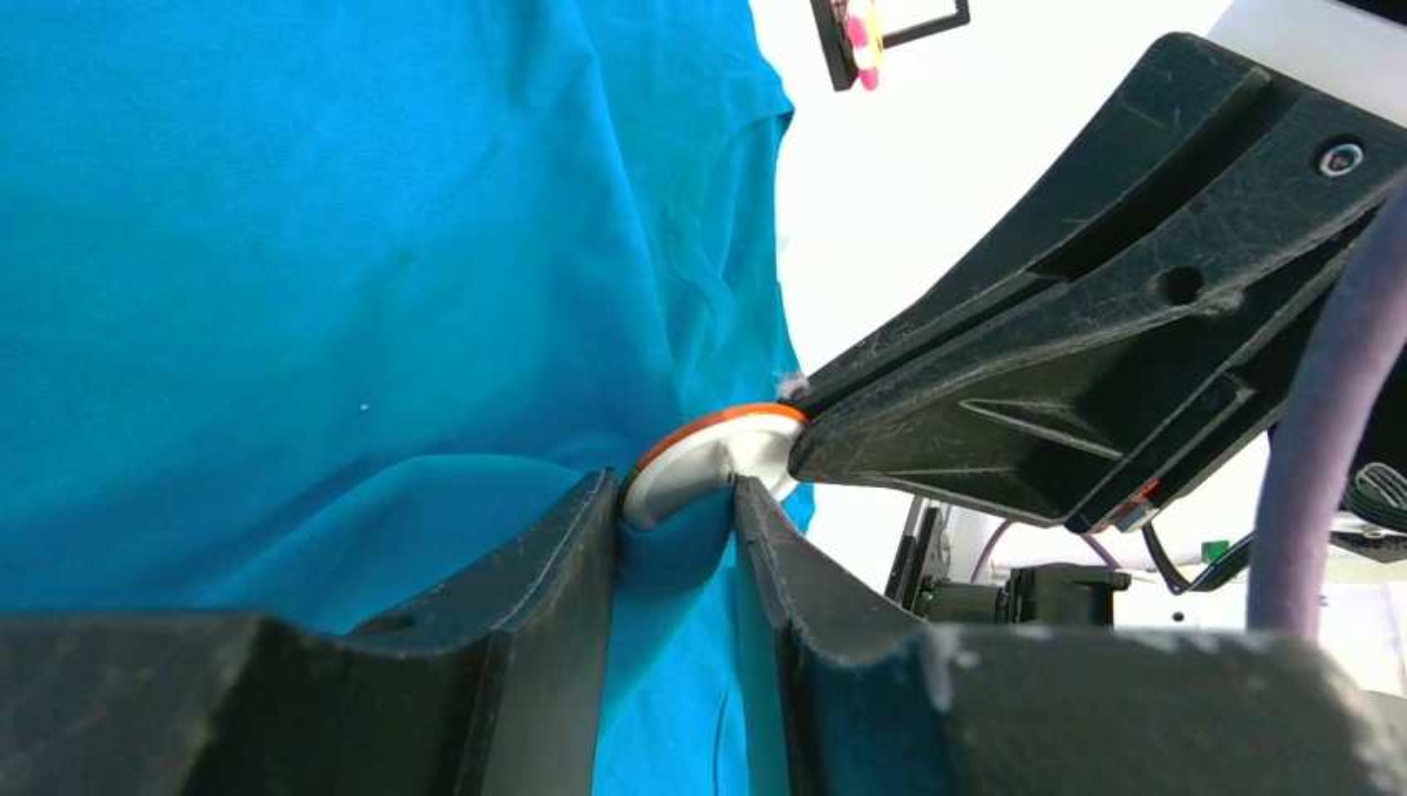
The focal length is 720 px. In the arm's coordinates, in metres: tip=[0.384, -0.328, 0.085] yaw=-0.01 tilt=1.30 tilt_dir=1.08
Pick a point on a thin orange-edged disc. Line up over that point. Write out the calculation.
Thin orange-edged disc: pixel (735, 443)
Going straight down, the gripper lands at: (674, 488)
Error right in the picture ≈ -0.003 m
Error up in the picture ≈ 0.009 m
Picture right, in the arm's axes = (cos(yaw), sin(yaw)) = (cos(-0.01), sin(-0.01)) = (1.000, -0.010)
Picture up, in the arm's axes = (-sin(yaw), cos(yaw)) = (0.010, 1.000)
Move = error right × picture right + error up × picture up = -0.003 × (1.000, -0.010) + 0.009 × (0.010, 1.000) = (-0.003, 0.009) m
New position = tip + move = (0.384, -0.328) + (-0.003, 0.009) = (0.381, -0.319) m
Distance to move = √((-0.003)² + 0.009²) = 0.009 m
Lined up to begin with (within 0.02 m)? 0.009 < 0.02, so yes
